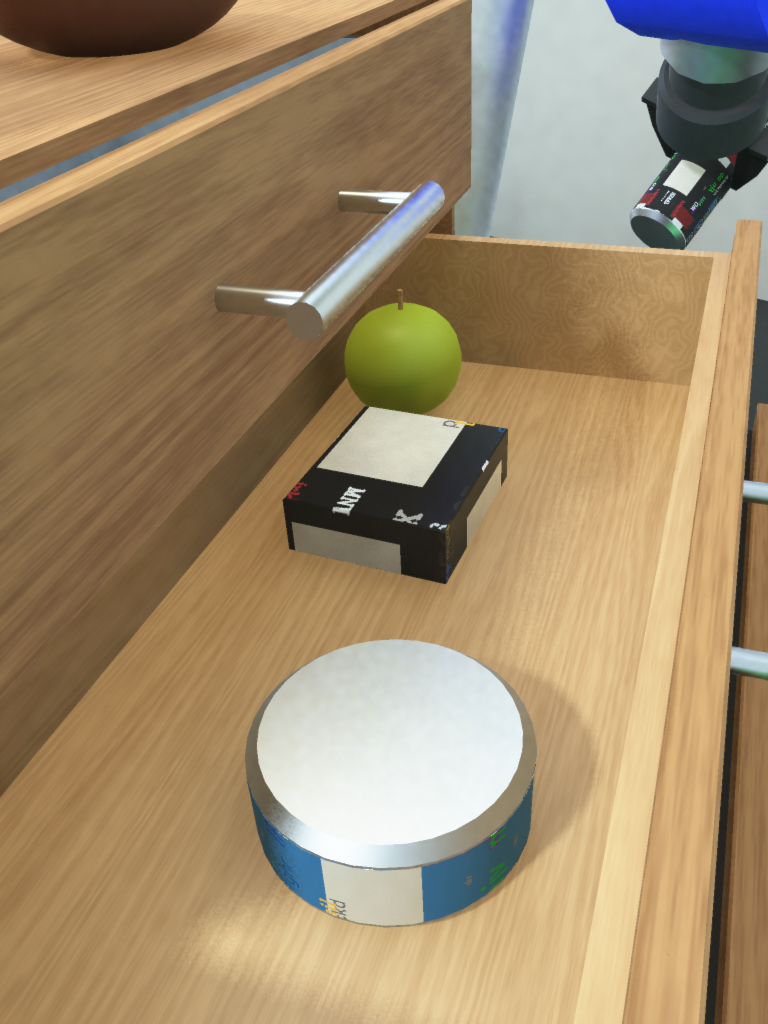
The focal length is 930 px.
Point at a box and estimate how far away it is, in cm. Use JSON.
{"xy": [398, 493], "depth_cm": 38.5}
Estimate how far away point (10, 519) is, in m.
0.194
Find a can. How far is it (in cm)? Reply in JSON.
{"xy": [392, 781], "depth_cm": 25.5}
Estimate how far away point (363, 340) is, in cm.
46.4
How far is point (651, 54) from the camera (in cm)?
288.6
